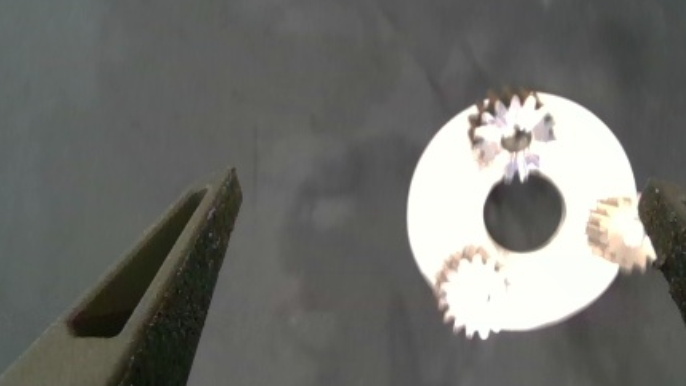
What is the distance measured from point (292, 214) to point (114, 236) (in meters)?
0.10

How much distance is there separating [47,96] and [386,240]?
0.20 metres

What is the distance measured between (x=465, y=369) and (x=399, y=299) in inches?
2.39

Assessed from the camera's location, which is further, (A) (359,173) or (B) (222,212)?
(A) (359,173)

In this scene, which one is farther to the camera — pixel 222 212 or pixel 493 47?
pixel 493 47

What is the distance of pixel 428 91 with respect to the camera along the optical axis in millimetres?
296

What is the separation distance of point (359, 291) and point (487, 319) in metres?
0.08

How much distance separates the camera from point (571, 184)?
293mm

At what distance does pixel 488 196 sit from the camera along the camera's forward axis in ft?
0.98

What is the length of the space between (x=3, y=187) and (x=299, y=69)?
17.6cm

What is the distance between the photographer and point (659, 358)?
30.6 cm

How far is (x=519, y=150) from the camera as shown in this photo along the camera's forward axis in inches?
9.75

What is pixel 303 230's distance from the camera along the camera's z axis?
11.97 inches

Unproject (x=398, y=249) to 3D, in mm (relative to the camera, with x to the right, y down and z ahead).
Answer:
(33, 33, 303)

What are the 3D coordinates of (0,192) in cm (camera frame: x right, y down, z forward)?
(-18.8, 0.0, 30.7)

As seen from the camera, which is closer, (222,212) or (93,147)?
(222,212)

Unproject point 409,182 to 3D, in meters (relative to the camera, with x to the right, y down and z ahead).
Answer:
(0.039, -0.006, 0.300)

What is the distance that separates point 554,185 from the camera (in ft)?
0.98

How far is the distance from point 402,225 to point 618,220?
4.67 inches

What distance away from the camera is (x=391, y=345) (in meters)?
0.31

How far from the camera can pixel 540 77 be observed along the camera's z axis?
0.29 meters
